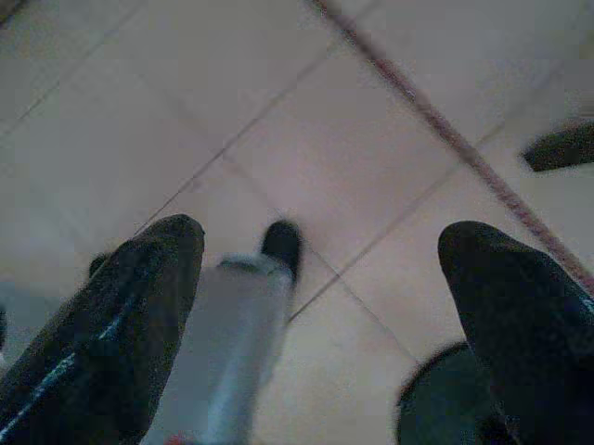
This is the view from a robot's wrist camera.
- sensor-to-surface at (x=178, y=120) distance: 659mm
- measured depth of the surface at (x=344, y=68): 625mm
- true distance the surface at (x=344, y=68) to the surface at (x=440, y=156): 220mm
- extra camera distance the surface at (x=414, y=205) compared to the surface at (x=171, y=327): 543mm
